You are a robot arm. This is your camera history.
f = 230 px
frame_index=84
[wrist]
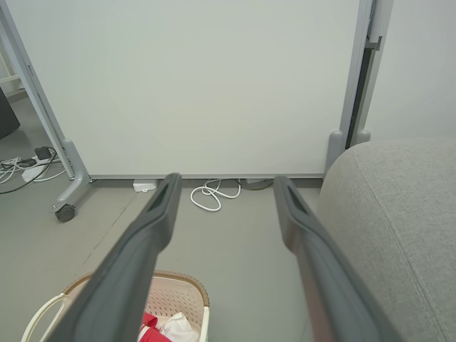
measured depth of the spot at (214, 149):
80 cm.
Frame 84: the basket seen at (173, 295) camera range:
47 cm.
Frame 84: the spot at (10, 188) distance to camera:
105 cm.
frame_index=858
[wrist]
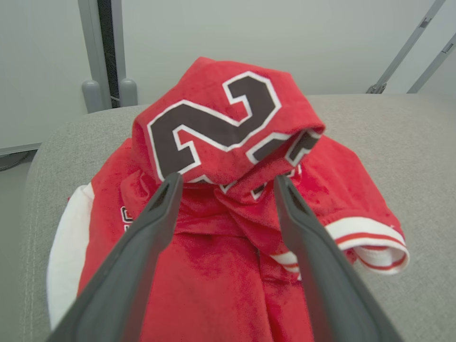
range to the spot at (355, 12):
66 cm.
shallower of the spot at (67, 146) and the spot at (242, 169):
The spot at (242, 169).
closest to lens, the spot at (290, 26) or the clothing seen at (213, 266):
The clothing seen at (213, 266).
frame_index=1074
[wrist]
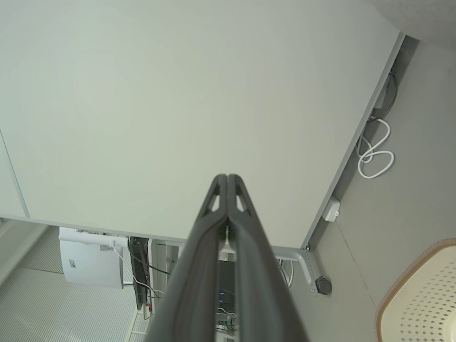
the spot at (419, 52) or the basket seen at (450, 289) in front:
The basket seen at (450, 289).
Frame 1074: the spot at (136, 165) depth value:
80 cm.
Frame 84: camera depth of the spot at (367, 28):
57 cm.
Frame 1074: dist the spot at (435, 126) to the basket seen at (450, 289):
37 cm.
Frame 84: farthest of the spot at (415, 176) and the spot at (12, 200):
The spot at (12, 200).
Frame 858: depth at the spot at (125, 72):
53 cm.
